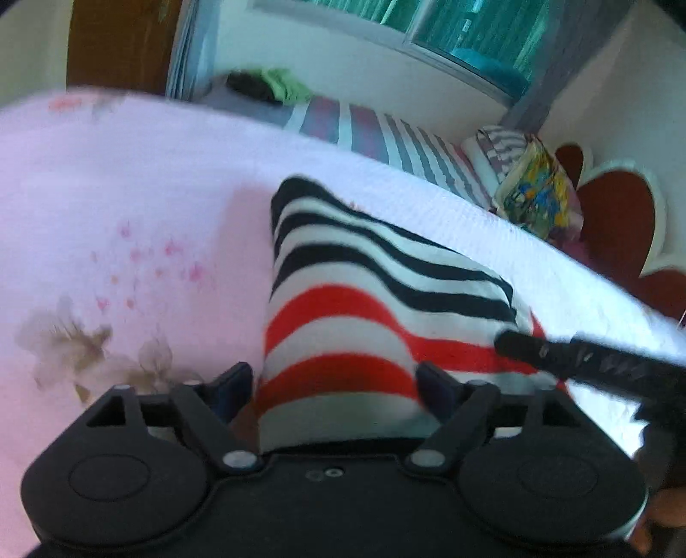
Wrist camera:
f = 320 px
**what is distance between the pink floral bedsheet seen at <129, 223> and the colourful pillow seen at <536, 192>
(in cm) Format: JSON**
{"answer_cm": 141.5}

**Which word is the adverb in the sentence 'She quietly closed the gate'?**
The adverb is 'quietly'.

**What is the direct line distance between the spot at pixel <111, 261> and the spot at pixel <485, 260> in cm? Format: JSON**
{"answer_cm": 36.1}

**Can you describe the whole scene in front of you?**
I'm in a bedroom, with a striped piece of cloth bunched up on a pale floral bedsheet just beyond my black gripper. Behind it there is another bed with striped bedding and pillows, below a window with curtains. A brown door stands at the back on the left.

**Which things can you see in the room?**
I can see a striped cloth, a floral bedsheet, a striped bed, pillows, a window, curtains, a headboard and a brown door.

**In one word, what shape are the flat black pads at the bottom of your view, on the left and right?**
Round

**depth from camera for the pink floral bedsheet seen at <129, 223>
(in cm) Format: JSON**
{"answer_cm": 18.9}

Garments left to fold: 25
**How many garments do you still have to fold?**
I still have 25 garments left to fold.

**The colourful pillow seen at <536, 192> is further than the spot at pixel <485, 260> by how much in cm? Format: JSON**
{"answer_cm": 78.0}

